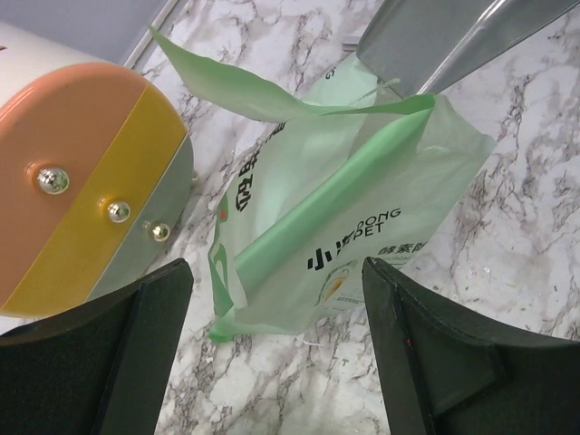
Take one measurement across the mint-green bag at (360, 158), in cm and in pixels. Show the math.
True span ≈ 17.7 cm
Edge pixels: (232, 182), (485, 136)
Span in pixels = sqrt((485 - 232)^2 + (182 - 136)^2) = 257 px
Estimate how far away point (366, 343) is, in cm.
39.3
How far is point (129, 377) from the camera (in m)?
0.092
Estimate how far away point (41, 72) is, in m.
0.235
